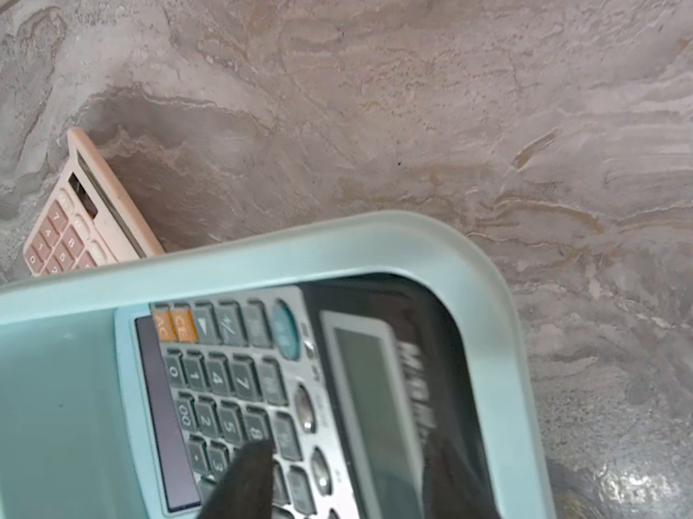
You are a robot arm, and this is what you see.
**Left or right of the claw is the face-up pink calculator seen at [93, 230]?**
Left.

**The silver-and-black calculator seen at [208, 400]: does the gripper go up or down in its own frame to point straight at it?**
Down.

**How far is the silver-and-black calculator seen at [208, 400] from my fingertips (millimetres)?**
About 136 millimetres.

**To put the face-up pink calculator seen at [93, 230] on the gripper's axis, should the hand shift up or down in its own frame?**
Down.

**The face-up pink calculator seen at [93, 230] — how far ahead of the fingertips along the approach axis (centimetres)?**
About 22.1 centimetres.

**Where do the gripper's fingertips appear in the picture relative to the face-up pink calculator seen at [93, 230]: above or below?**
Below.

